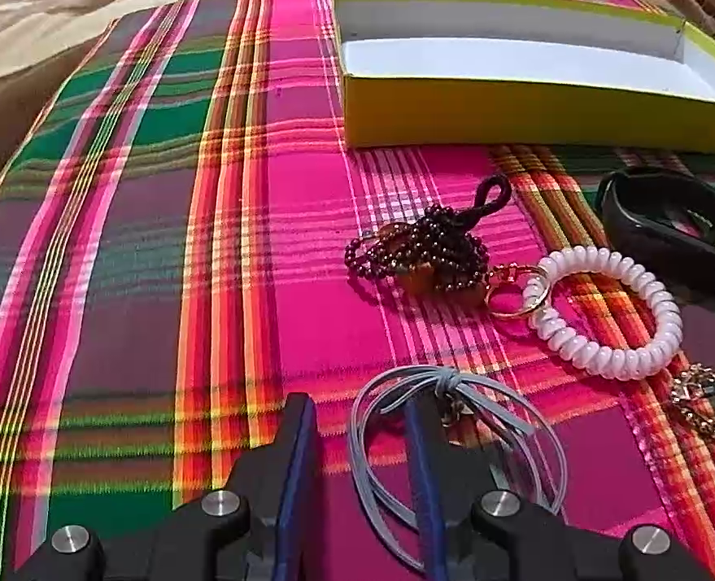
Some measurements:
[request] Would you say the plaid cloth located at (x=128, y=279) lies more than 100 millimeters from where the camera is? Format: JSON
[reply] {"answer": true}
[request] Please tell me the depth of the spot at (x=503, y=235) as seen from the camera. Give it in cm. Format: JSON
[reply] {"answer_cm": 18}
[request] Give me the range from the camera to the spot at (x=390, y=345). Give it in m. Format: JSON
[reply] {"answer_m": 0.15}
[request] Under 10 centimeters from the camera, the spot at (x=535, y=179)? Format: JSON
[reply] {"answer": false}
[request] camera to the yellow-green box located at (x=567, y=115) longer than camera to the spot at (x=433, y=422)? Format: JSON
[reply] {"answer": true}
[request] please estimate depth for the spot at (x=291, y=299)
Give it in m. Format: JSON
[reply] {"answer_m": 0.16}
